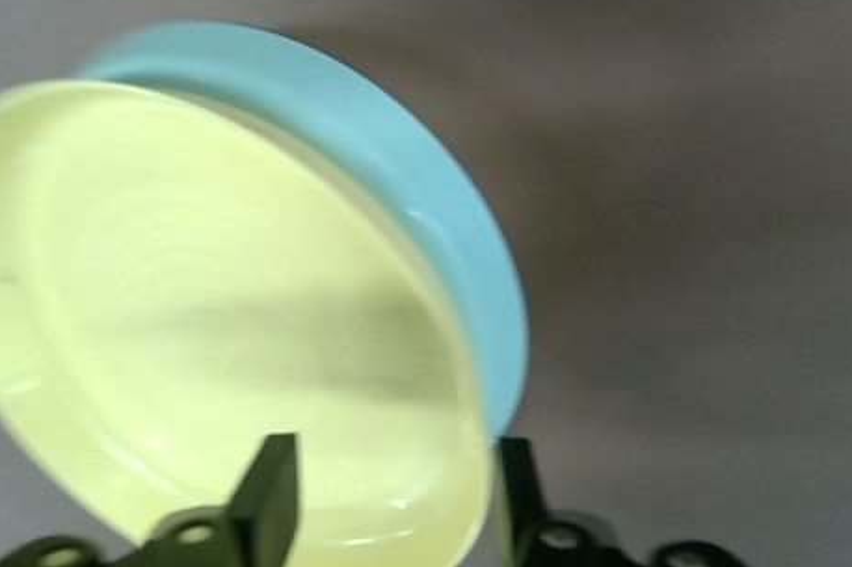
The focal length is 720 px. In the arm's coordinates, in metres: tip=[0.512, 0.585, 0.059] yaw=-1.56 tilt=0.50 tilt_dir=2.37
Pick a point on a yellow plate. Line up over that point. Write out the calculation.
Yellow plate: pixel (183, 307)
Going straight down, the gripper lands at: (451, 384)
Error right in the image ≈ -0.085 m
Error up in the image ≈ 0.006 m
Image right, in the arm's axes = (cos(yaw), sin(yaw)) = (cos(-1.56), sin(-1.56)) = (0.011, -1.000)
Image up, in the arm's axes = (-sin(yaw), cos(yaw)) = (1.000, 0.011)
Move = error right × image right + error up × image up = -0.085 × (0.011, -1.000) + 0.006 × (1.000, 0.011) = (0.005, 0.085) m
Goal = tip + move = (0.512, 0.585) + (0.005, 0.085) = (0.517, 0.670) m
Length of the move = √(0.005² + 0.085²) = 0.085 m
Lined up before the move (within 0.02 m)? 0.085 ≥ 0.02, so no
